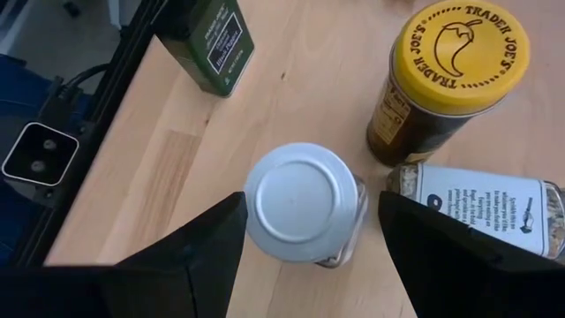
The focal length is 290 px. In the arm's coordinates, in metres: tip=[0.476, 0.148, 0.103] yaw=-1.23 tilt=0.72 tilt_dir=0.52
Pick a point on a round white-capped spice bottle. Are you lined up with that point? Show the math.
Round white-capped spice bottle: pixel (305, 191)
Going straight down, the gripper lands at: (310, 204)
Offset right in the picture ≈ -0.001 m
Offset up in the picture ≈ 0.005 m
Picture right, in the arm's axes = (cos(yaw), sin(yaw)) = (cos(-1.23), sin(-1.23)) = (0.334, -0.942)
Picture up, in the arm's axes = (-sin(yaw), cos(yaw)) = (0.942, 0.334)
Move = offset right · picture right + offset up · picture up = -0.001 · (0.334, -0.942) + 0.005 · (0.942, 0.334) = (0.004, 0.003) m
Goal = tip + move = (0.476, 0.148) + (0.004, 0.003) = (0.480, 0.151) m
Distance to move = √(0.004² + 0.003²) = 0.005 m
Lined up (within 0.02 m)? 0.005 < 0.02, so yes
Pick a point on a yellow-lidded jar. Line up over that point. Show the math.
Yellow-lidded jar: pixel (460, 54)
Going straight down, the gripper lands at: (310, 204)
Offset right in the picture ≈ 0.062 m
Offset up in the picture ≈ 0.056 m
Picture right, in the arm's axes = (cos(yaw), sin(yaw)) = (cos(-1.23), sin(-1.23)) = (0.334, -0.942)
Picture up, in the arm's axes = (-sin(yaw), cos(yaw)) = (0.942, 0.334)
Move = offset right · picture right + offset up · picture up = 0.062 · (0.334, -0.942) + 0.056 · (0.942, 0.334) = (0.073, -0.040) m
Goal = tip + move = (0.476, 0.148) + (0.073, -0.040) = (0.549, 0.108) m
Distance to move = √(0.073² + (-0.040)²) = 0.083 m
Already lined up (within 0.02 m)? 0.083 ≥ 0.02, so no
